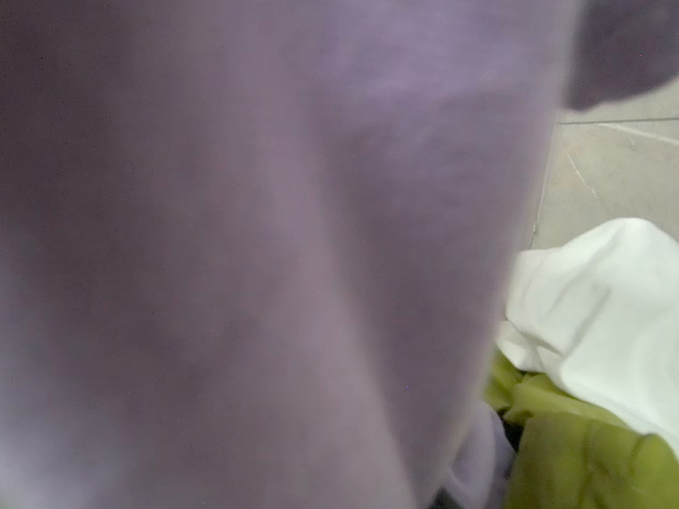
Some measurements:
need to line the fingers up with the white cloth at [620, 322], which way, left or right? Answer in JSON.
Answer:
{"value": "right"}
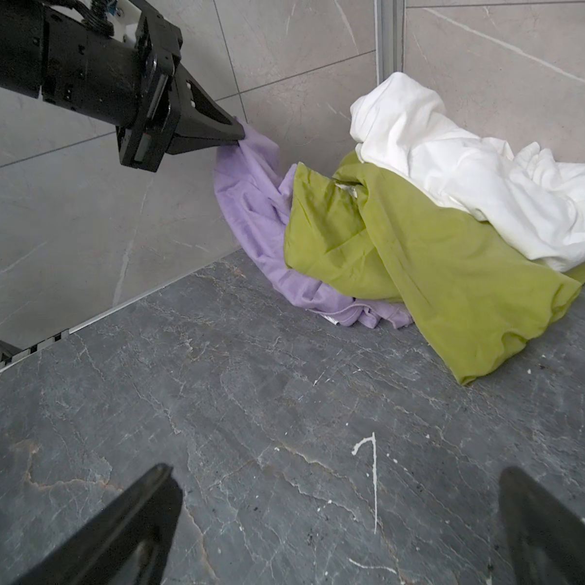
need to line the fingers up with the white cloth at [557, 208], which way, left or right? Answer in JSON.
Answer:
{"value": "right"}
